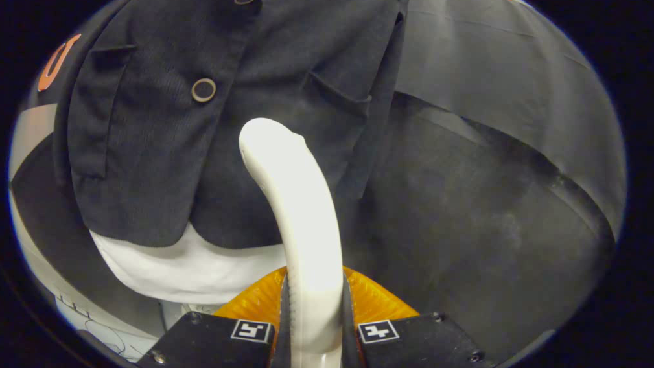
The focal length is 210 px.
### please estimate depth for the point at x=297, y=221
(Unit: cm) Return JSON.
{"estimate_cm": 11.3}

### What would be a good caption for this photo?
A gripper with orange fingers holds a curved white object in front of a dark buttoned jacket.

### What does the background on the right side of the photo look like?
It is mostly dark grey and black, with what looks like dark material across it.

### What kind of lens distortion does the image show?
Fisheye, with dark rounded corners

